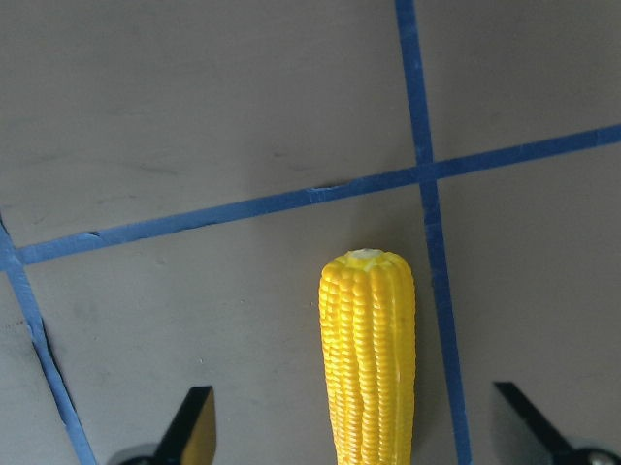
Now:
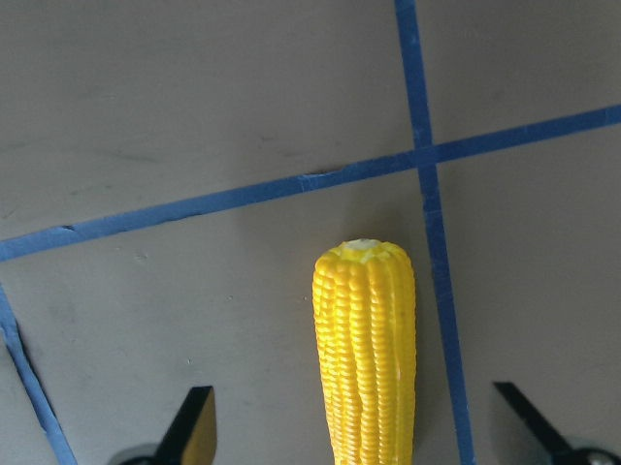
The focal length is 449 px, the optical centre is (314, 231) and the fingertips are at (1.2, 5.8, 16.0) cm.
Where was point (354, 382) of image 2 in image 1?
[356, 382]
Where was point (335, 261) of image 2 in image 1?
[340, 268]
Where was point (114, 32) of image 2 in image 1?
[141, 55]
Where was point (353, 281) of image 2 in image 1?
[357, 287]
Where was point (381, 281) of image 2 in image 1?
[383, 288]
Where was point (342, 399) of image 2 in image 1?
[344, 399]
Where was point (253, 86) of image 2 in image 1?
[268, 106]
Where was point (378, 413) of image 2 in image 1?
[379, 412]
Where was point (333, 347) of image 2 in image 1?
[337, 349]
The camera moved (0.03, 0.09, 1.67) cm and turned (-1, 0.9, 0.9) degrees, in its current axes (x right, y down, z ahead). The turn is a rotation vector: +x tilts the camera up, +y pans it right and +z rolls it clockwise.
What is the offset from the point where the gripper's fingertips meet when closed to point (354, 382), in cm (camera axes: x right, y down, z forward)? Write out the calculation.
Match in image 1: (356, 382)
Lens distortion: small
Corrected for the turn = (356, 382) rotated by (1, -0.9, -0.9) degrees = (351, 373)
Parallax in y = 373 - 382 = -9 px, too small to triangulate
Depth by eye ≈ 21.7 cm
Right of the camera = (x - centre x) · depth / focal length = (354 - 314) · 21.7 / 449 = 1.9 cm
Down from the camera = (y - centre y) · depth / focal length = (382 - 231) · 21.7 / 449 = 7.3 cm
From the fingertips = (right, down, depth) - fingertips = (1.9, 7.3, 21.7) - (1.2, 5.8, 16.0) = (0.7, 1.5, 5.7) cm
Between the fingers? no
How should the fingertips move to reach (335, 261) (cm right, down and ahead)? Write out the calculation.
Match in image 1: (340, 268)
Lens distortion: small
Corrected for the turn = (340, 268) rotated by (1, -0.9, -0.9) degrees = (333, 260)
Parallax in x = 333 - 335 = -2 px, too small to triangulate
Depth by eye ≈ 21.3 cm
Right of the camera = (x - centre x) · depth / focal length = (335 - 314) · 21.3 / 449 = 1.0 cm
Down from the camera = (y - centre y) · depth / focal length = (261 - 231) · 21.3 / 449 = 1.4 cm
From the fingertips = (right, down, depth) - fingertips = (1.0, 1.4, 21.3) - (1.2, 5.8, 16.0) = (-0.2, -4.4, 5.3) cm
Between the fingers? no
